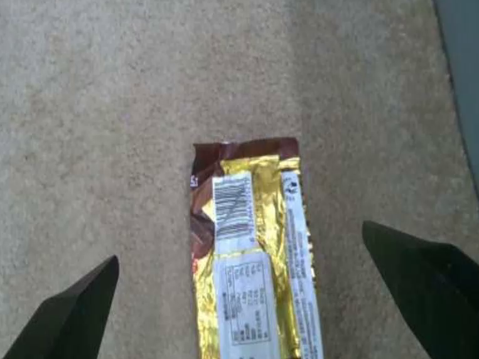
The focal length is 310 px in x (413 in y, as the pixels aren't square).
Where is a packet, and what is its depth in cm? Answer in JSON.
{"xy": [258, 325], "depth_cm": 16.3}
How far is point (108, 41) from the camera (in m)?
0.21
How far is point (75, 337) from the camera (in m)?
0.09
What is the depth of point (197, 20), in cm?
22.1
